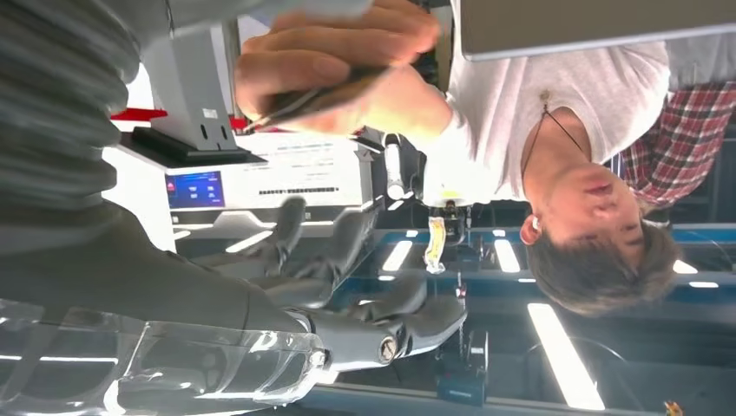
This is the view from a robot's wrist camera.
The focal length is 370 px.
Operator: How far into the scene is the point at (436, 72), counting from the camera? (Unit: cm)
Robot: Depth: 197.3 cm.
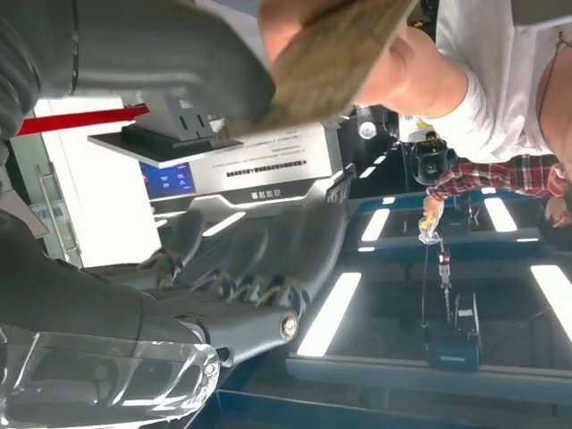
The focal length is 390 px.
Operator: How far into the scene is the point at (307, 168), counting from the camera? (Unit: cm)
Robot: Depth: 505.0 cm.
